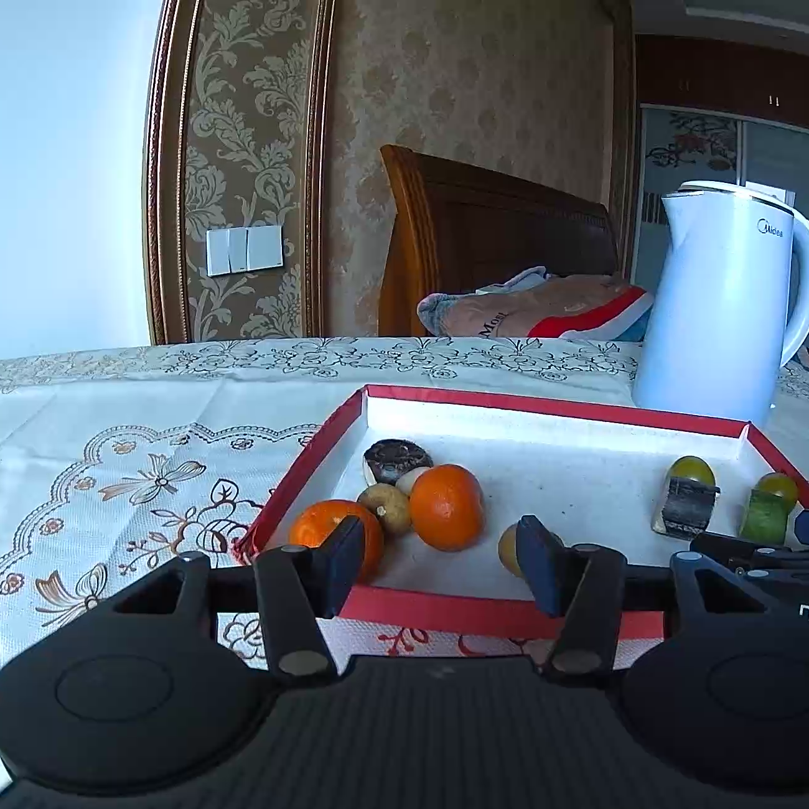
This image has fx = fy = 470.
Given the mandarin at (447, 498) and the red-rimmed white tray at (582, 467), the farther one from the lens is the red-rimmed white tray.
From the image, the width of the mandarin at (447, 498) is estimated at 35 mm.
